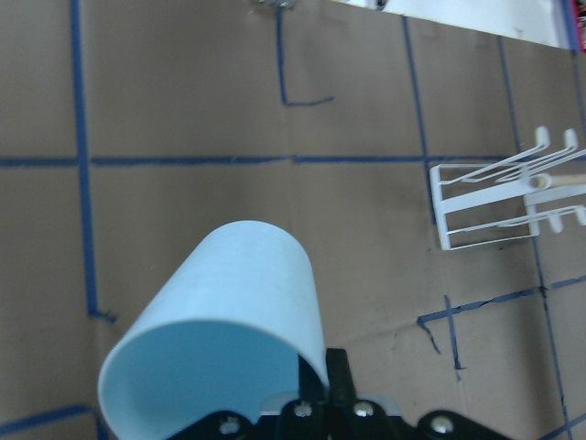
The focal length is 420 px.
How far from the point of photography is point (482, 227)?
0.728 meters

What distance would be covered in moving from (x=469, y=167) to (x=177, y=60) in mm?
504

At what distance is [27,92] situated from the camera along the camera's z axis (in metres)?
0.442

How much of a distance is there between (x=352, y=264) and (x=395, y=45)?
0.397 m

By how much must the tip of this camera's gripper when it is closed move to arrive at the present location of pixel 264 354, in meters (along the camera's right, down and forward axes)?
(-0.025, -0.003, 0.015)

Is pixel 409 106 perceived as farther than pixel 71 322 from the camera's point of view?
Yes

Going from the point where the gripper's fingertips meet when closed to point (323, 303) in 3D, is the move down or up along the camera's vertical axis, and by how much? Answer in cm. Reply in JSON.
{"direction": "down", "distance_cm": 5.3}

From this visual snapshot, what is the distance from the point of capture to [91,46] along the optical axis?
0.483 m

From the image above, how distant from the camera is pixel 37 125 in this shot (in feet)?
1.444

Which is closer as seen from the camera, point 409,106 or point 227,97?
point 227,97

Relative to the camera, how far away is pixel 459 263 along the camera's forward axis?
69.2 cm

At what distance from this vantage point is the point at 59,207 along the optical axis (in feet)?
1.427

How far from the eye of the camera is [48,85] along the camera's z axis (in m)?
0.453

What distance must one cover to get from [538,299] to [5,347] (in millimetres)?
806

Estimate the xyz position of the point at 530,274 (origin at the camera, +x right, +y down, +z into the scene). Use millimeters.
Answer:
(428, 101, 775)

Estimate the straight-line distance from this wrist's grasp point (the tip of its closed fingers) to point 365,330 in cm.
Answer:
43.8

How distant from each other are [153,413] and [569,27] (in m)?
1.358

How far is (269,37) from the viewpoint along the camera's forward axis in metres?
0.603

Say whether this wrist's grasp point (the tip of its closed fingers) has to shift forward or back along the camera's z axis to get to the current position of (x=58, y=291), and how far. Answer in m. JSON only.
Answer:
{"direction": "forward", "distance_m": 0.259}

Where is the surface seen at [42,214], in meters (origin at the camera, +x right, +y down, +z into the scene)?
(-0.257, -0.005, 0.426)

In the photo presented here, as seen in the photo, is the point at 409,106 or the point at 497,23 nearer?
the point at 409,106

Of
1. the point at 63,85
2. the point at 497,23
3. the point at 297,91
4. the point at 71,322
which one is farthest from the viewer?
the point at 497,23

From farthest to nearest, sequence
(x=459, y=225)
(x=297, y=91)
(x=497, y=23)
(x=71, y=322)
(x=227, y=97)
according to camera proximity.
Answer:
(x=497, y=23) → (x=459, y=225) → (x=297, y=91) → (x=227, y=97) → (x=71, y=322)

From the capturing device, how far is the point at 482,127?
796 millimetres

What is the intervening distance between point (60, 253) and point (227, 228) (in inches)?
12.84

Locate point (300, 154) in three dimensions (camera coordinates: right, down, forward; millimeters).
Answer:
(5, -90, 590)

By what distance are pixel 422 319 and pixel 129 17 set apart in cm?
56.6
